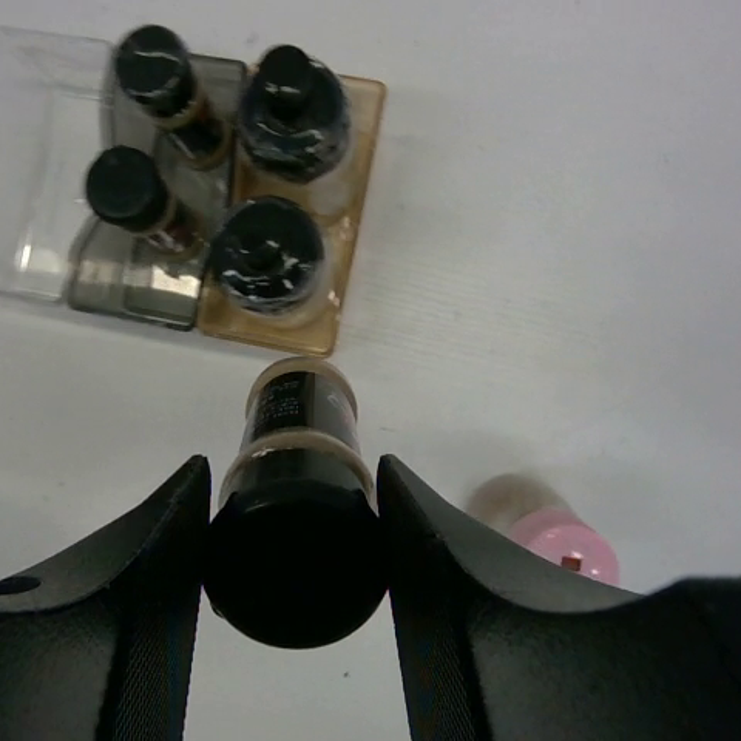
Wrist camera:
Q1. Set the gripper width for the black-capped bottle at [127, 193]: how wide is it in cm? Digits only.
A1. 3

Q2. What's the distance from my viewpoint to the pink cap at [553, 533] in cm? Digits only.
A2. 29

